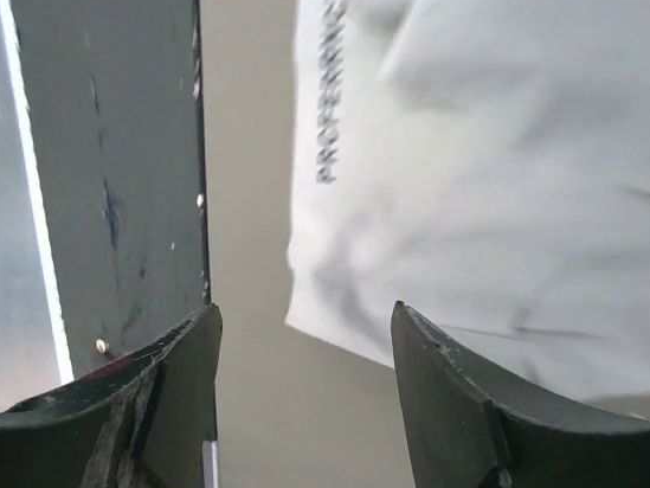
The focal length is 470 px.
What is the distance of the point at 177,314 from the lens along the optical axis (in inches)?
10.33

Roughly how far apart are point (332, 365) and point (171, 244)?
10.8 cm

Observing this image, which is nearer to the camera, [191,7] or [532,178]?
[532,178]

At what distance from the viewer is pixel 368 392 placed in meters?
0.229

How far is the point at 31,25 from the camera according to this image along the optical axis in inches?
9.50

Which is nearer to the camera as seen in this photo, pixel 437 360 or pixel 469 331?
pixel 437 360

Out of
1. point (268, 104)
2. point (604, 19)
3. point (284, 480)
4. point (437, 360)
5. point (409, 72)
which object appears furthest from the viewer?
point (284, 480)

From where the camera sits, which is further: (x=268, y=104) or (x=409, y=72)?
(x=268, y=104)

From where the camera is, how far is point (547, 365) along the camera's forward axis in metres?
0.191

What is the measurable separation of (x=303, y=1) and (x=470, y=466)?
7.10 inches

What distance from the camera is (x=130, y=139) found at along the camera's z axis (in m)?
0.239

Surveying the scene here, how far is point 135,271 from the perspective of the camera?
0.867 feet

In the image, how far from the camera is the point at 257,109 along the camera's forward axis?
8.33 inches

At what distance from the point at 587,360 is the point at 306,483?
168mm

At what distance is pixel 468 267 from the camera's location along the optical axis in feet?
0.634

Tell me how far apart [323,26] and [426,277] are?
113 mm

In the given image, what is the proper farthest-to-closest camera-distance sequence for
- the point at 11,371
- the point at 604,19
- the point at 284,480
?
the point at 11,371 > the point at 284,480 > the point at 604,19

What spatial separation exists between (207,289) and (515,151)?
16.6cm

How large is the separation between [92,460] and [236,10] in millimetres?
193

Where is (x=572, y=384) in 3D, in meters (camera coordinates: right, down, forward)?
(0.102, 0.058, 0.189)

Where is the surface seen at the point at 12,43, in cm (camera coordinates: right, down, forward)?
(-17.0, -10.9, 25.0)

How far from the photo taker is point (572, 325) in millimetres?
183

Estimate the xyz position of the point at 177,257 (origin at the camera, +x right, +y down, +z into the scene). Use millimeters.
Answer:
(-81, 8, 251)
